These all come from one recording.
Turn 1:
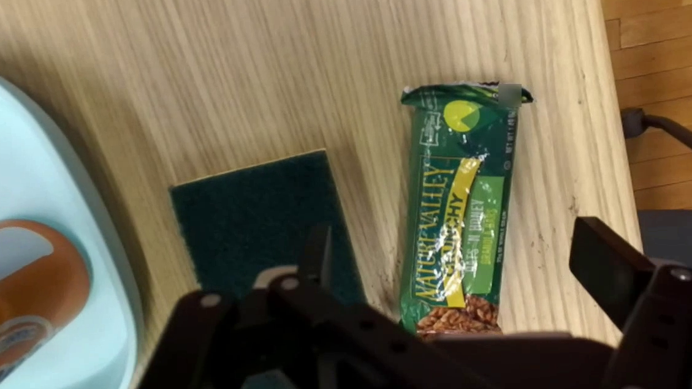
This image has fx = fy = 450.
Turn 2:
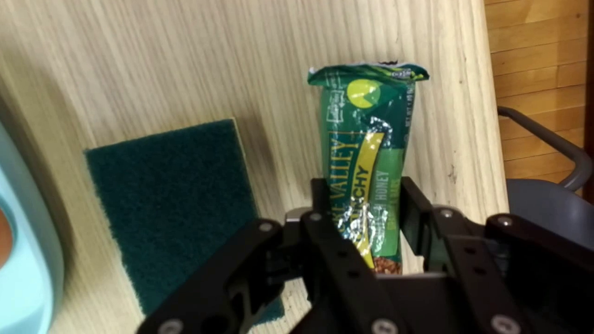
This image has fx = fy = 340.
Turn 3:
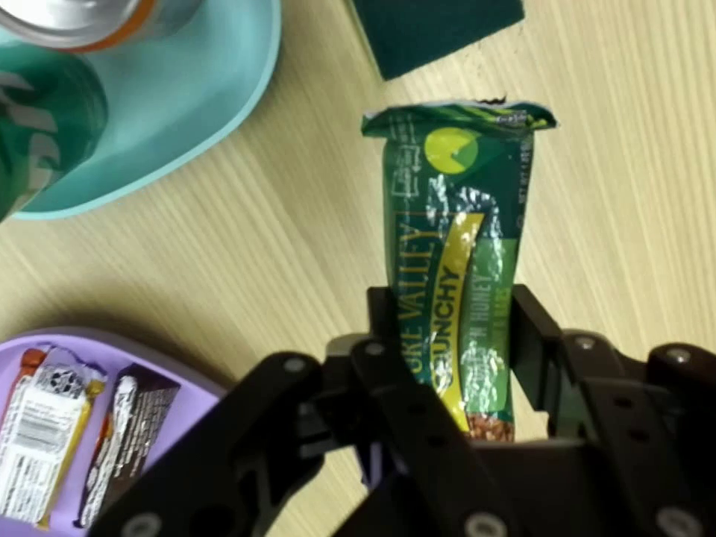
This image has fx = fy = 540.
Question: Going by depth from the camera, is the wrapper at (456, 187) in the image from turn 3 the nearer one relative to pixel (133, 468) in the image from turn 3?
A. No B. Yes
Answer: B

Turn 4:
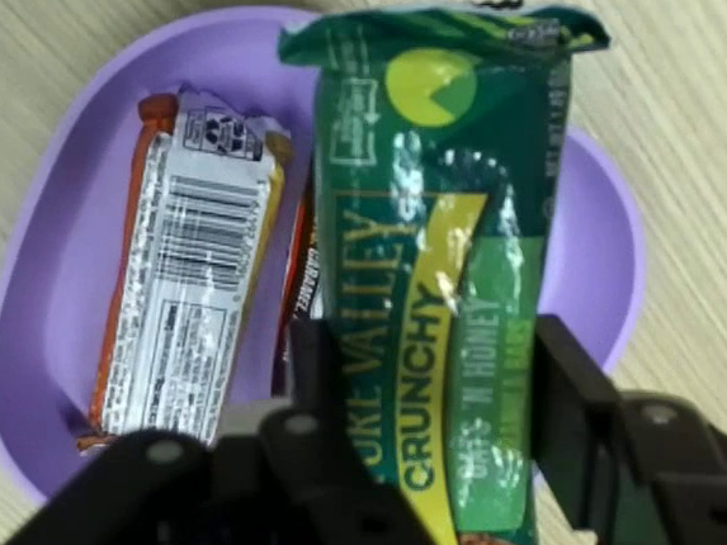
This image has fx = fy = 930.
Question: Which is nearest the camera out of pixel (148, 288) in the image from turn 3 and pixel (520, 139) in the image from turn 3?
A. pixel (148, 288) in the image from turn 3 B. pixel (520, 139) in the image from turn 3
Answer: B

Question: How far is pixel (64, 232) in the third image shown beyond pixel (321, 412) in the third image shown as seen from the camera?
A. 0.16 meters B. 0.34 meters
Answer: A

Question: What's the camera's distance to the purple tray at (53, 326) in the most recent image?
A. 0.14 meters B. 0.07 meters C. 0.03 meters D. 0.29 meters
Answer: D

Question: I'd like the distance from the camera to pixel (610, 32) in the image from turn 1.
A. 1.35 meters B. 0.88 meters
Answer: B

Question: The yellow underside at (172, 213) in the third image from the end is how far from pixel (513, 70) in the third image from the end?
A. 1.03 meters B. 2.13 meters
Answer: A

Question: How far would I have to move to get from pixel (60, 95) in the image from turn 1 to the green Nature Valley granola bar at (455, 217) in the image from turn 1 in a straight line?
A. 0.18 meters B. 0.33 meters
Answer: A

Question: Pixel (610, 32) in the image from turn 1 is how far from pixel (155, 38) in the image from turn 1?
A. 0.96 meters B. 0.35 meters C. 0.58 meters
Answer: A

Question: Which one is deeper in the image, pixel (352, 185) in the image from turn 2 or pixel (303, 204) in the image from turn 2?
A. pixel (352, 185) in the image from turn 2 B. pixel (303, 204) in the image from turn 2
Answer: B

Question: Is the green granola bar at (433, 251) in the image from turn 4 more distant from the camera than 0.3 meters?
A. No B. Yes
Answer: A

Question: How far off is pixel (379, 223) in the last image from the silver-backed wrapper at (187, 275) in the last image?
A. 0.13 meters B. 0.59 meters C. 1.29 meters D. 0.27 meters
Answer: A

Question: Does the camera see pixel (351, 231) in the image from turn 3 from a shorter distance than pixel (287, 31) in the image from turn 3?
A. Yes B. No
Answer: B

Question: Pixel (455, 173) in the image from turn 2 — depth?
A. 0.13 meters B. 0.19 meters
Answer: B

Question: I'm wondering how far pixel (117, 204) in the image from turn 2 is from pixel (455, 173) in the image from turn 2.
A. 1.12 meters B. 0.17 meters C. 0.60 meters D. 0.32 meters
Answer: B

